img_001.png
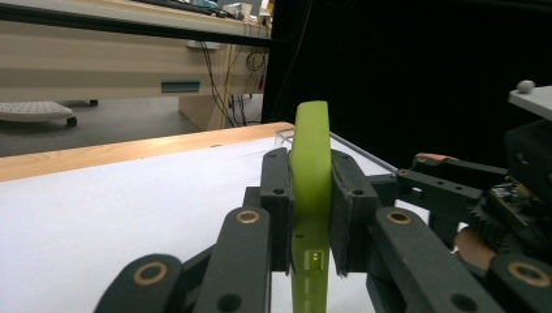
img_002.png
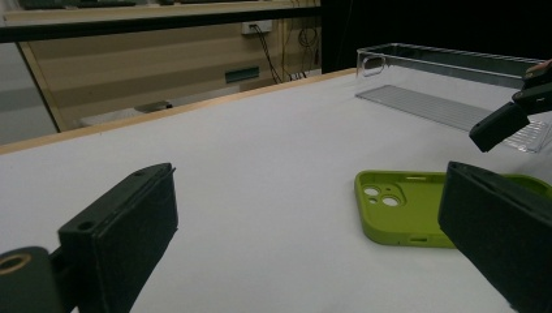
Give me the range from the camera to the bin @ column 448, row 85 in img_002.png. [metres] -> 0.343
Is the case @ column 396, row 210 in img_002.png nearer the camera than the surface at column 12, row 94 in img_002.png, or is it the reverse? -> case @ column 396, row 210 in img_002.png
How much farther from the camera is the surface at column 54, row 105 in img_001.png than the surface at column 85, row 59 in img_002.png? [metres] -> 0.430
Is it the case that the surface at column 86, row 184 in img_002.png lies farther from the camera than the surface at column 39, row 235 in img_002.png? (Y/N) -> Y
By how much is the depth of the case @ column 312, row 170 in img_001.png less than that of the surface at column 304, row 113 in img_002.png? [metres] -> 0.318
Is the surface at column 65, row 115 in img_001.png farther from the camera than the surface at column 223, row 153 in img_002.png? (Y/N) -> Y
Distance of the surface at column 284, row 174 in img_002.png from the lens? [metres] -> 0.275
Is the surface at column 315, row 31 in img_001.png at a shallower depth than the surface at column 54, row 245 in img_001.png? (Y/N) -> N
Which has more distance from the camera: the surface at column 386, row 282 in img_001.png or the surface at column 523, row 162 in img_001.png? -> surface at column 523, row 162 in img_001.png
